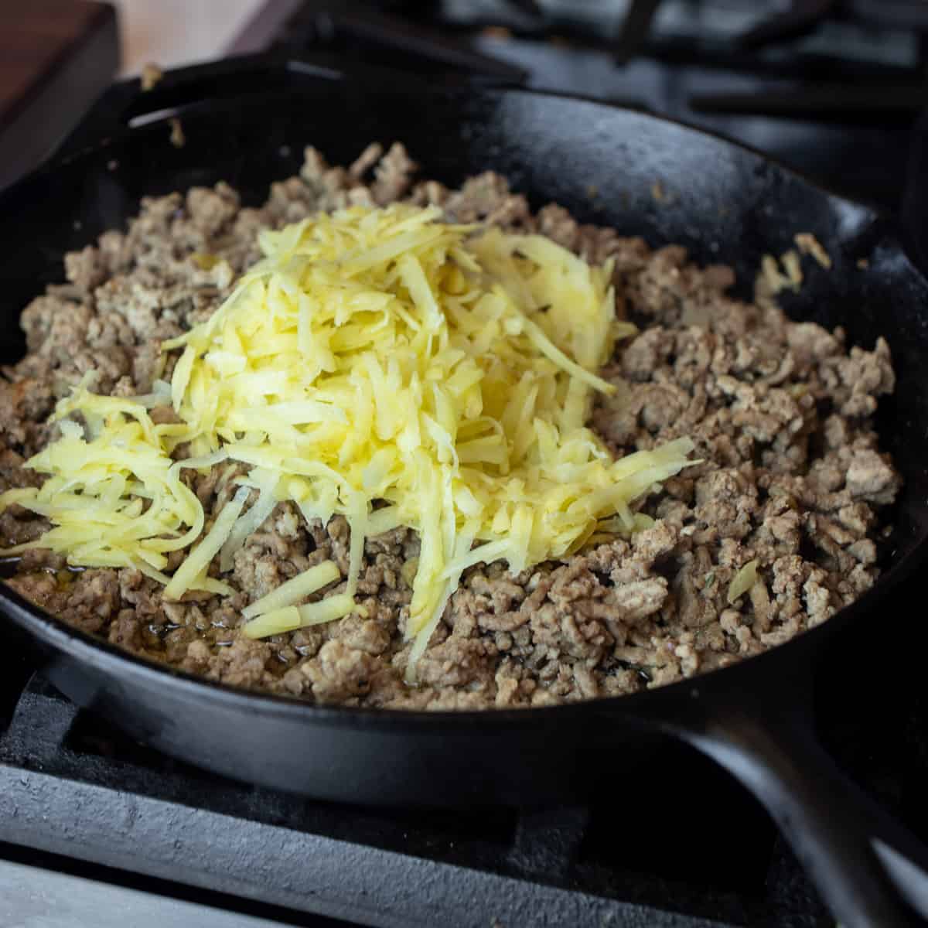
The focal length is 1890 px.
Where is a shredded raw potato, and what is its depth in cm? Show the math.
Position in the image: (294, 589)
Edge pixels: (244, 615), (337, 567)
Size in the image = √((337 - 244)² + (615 - 567)²) = 105 px
Physical size ≈ 2.9 cm
Depth = focal length × physical size / size in the image = 1890 × 2.9 / 105 = 52.2 cm
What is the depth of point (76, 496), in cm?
54.6
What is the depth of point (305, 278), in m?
0.567
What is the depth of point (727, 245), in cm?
67.5
